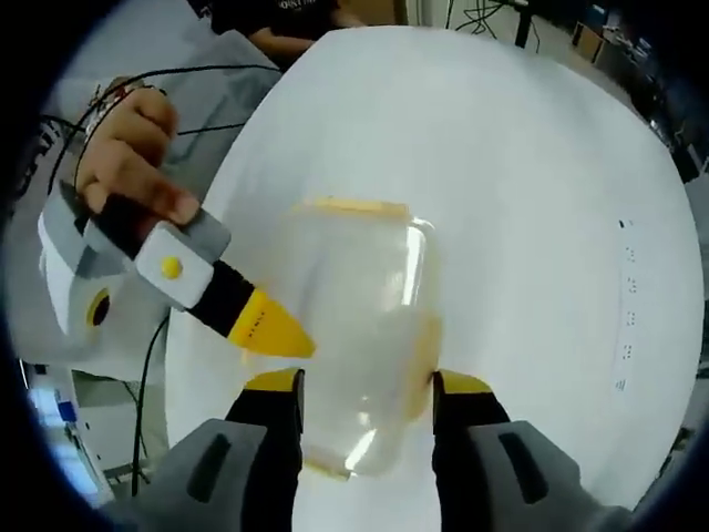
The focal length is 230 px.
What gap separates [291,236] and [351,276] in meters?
0.08

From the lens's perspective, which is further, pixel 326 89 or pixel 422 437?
pixel 326 89

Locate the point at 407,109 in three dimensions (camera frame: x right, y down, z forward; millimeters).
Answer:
(56, -206, 246)

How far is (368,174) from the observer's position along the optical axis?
0.754ft

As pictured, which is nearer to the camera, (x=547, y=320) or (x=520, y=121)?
(x=547, y=320)

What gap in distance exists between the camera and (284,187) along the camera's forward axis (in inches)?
9.64

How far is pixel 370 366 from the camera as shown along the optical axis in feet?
0.62

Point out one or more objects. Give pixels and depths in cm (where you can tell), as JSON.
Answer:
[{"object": "container", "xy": [360, 345], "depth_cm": 19.4}, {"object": "yellow side latch", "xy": [424, 360]}]

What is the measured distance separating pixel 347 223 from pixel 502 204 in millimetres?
158

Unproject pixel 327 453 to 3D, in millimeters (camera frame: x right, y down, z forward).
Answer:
(-35, 179, 173)

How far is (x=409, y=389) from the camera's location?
0.585ft

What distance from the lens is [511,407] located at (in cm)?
15.6

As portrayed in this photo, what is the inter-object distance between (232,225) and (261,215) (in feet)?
0.15

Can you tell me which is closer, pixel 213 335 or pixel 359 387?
pixel 359 387

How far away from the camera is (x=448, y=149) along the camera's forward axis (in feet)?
0.73

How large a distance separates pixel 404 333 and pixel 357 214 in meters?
0.12

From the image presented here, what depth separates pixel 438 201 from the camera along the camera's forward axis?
21.1 cm

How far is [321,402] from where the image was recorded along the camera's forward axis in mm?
187
